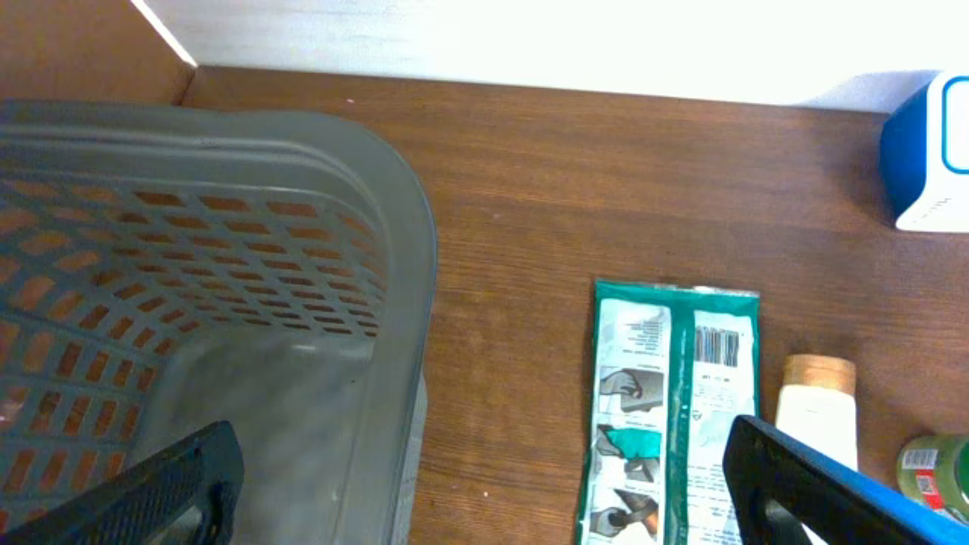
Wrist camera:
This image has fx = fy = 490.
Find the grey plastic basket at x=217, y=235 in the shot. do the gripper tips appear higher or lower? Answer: Lower
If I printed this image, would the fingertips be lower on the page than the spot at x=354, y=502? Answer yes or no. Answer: No
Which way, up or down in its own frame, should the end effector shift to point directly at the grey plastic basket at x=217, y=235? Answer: Down
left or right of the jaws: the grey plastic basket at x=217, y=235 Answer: Left!
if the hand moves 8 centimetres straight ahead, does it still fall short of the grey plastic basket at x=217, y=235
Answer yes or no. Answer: yes
